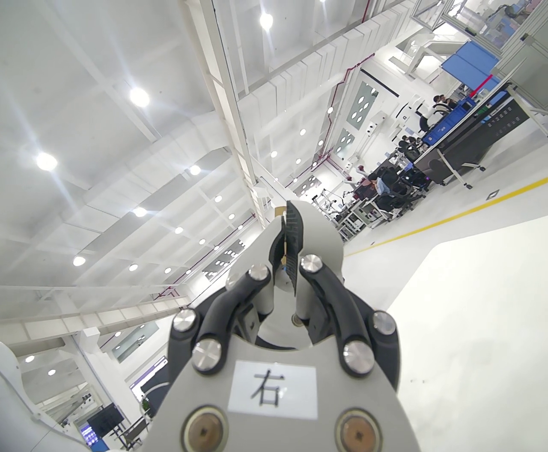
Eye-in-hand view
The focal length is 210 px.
**Question:** Can you see whether the point at [367, 218] or the point at [385, 197] is farther from the camera?
**Answer:** Between the point at [367, 218] and the point at [385, 197], the greater distance from the camera belongs to the point at [367, 218].

**Question:** Can you see whether the point at [305, 84] or the point at [231, 435] is farther from the camera?
**Answer:** Between the point at [305, 84] and the point at [231, 435], the greater distance from the camera belongs to the point at [305, 84].

**Question:** Can you see whether the point at [142, 304] or the point at [101, 227] is farther from the camera?
**Answer:** Between the point at [142, 304] and the point at [101, 227], the greater distance from the camera belongs to the point at [142, 304].

**Question:** distance camera the point at [487, 172]
Report lengths in meters.
**Answer:** Along the camera's viewing axis, the point at [487, 172] is 2.38 m out.

